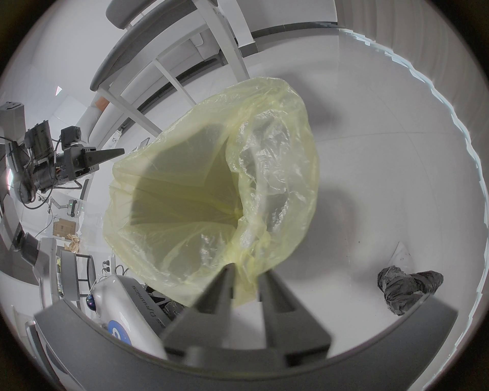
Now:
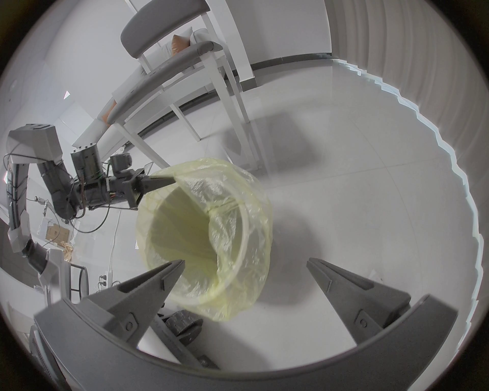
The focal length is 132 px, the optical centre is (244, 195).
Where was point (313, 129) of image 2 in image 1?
[324, 89]
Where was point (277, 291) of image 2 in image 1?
[292, 267]
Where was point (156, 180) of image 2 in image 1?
moved
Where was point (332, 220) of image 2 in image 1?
[354, 184]
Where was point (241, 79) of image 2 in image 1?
[240, 45]
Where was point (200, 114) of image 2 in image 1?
[197, 84]
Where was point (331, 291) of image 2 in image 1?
on the gripper
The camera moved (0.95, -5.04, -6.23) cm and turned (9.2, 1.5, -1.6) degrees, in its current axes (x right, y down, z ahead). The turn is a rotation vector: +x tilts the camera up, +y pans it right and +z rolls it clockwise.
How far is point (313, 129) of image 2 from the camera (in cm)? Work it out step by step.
In image 1: (324, 89)
Lens distortion: too large to triangulate
Estimated depth ≈ 53.1 cm
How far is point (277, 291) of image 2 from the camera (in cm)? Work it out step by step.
In image 1: (292, 267)
Lens distortion: too large to triangulate
Estimated depth ≈ 31.3 cm
